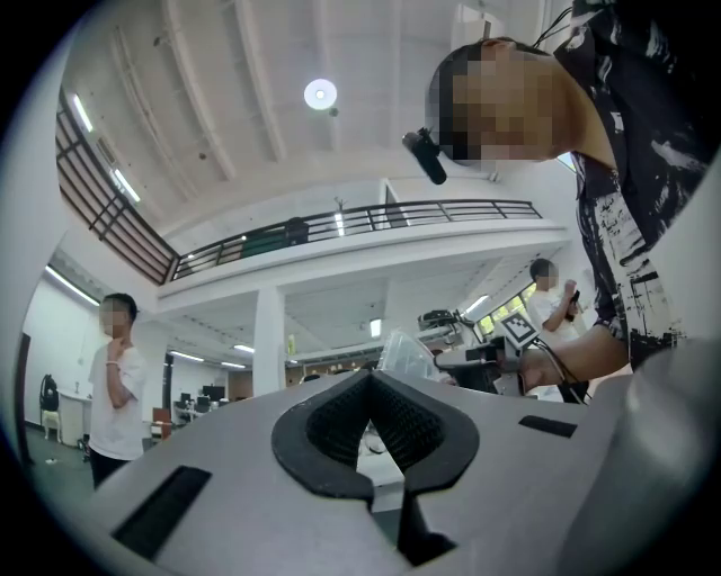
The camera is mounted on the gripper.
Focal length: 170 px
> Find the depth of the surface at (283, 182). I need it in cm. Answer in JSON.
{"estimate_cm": 345.9}
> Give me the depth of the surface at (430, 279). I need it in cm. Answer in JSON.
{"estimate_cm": 301.0}
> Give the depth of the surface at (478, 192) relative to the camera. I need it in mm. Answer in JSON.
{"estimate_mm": 3407}
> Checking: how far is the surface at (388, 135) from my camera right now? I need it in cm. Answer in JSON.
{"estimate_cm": 369.9}
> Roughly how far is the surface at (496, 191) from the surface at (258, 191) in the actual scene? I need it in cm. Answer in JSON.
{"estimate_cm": 600.0}
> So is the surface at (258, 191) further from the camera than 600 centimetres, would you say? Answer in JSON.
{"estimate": false}
